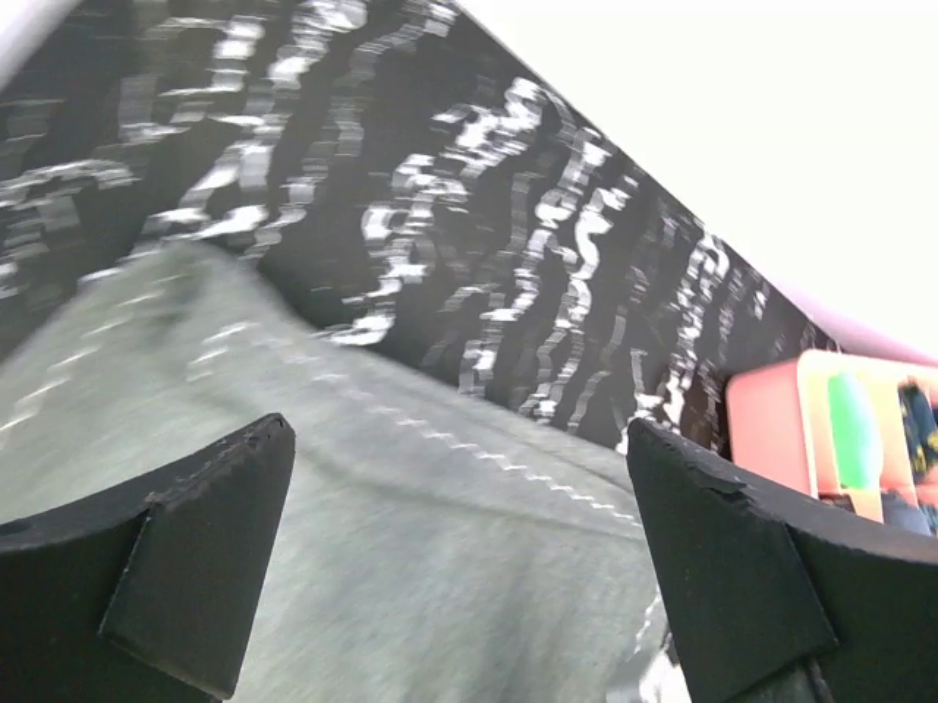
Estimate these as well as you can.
The straight-line distance between the gripper tips and the fabric seen at <460, 557> is 0.288 metres.
